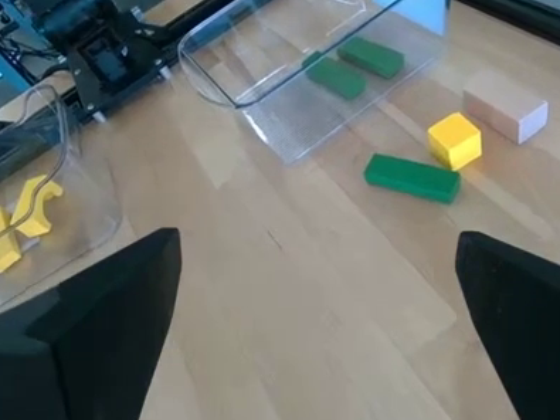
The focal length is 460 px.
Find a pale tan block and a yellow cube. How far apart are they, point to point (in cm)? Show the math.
Pale tan block: at (506, 117), depth ≈ 35.9 cm
Yellow cube: at (455, 141), depth ≈ 36.0 cm
Gap in the image plane ≈ 4.5 cm
Depth gap = 36.0 - 35.9 = 0.1 cm
Straight-line distance = √(gap in the image plane² + depth gap²) = √(4.5² + 0.1²) = 4.5 cm
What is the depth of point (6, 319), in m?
0.065
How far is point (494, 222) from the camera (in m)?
0.335
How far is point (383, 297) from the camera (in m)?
0.330
